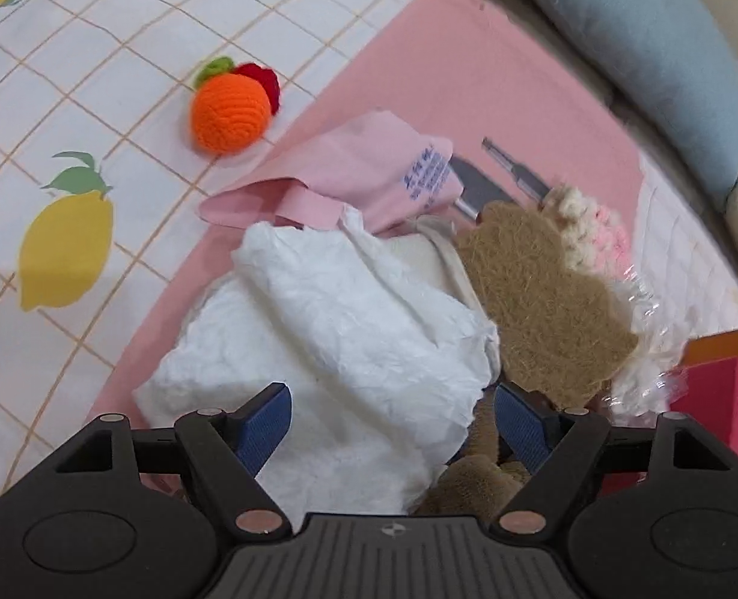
Query: does the spot at [163, 439] sit further than 4 centimeters away from the lens
Result: Yes
Query: What's the depth of the spot at [163, 348] in this frame in cm?
Result: Approximately 19.0 centimeters
Query: distance camera the spot at [243, 223]
(Unit: cm)
Result: Approximately 21.4 centimeters
Query: Is the spot at [674, 47] nearer to the camera than the spot at [487, 216], or the other way round?
Result: The spot at [487, 216]
Query: What's the distance from my viewpoint to the spot at [615, 346] in cm?
Result: Approximately 21.8 centimeters
Query: Find the depth of the spot at [156, 111]. (Unit: cm)
Result: Approximately 21.1 centimeters
Query: How much is the distance from the spot at [615, 346] to the spot at [243, 223] in cm?
Result: Approximately 20.7 centimeters
